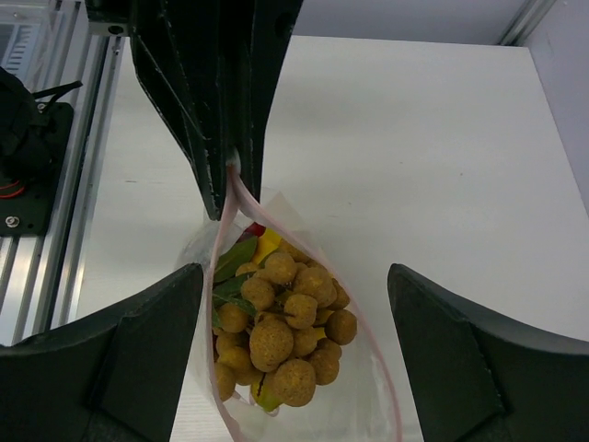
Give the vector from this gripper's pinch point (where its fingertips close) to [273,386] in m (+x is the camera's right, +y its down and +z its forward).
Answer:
(-0.014, 0.086, 0.085)

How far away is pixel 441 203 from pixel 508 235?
104mm

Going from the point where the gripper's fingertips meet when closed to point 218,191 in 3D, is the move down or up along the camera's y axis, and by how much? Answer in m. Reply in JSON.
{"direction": "up", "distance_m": 0.034}

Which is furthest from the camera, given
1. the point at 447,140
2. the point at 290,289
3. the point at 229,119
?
the point at 447,140

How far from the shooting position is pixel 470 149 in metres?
0.56

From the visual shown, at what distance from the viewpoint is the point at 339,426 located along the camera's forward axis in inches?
15.85

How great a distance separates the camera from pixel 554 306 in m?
0.47

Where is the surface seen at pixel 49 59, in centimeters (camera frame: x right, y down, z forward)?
(-38.0, -25.3, 54.4)

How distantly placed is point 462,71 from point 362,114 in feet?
0.69

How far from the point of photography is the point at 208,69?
0.12 meters

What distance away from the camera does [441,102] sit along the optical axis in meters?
0.58

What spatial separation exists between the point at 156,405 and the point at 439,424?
0.260 feet

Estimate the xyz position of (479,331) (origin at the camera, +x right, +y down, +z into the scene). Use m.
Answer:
(0.040, 0.024, 0.079)

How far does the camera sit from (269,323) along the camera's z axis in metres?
0.24

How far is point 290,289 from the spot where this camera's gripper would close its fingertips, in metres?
0.11

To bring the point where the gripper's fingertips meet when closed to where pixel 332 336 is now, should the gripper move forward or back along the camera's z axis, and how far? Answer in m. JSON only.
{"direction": "forward", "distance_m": 0.114}

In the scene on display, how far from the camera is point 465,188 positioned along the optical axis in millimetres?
529

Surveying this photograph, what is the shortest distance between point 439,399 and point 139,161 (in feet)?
1.63

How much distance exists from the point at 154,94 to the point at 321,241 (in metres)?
0.34

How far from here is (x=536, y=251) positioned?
50.1cm

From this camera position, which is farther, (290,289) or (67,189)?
(67,189)

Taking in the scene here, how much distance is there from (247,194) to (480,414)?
0.381 ft

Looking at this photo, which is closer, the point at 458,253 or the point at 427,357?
the point at 427,357

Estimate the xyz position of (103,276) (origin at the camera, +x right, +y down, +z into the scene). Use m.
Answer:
(-0.238, 0.063, 0.438)

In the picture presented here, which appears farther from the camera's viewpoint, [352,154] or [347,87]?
[347,87]

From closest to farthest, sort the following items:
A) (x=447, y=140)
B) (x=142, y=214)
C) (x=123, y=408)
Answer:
1. (x=123, y=408)
2. (x=142, y=214)
3. (x=447, y=140)

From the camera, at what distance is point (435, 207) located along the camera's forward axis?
51.3cm
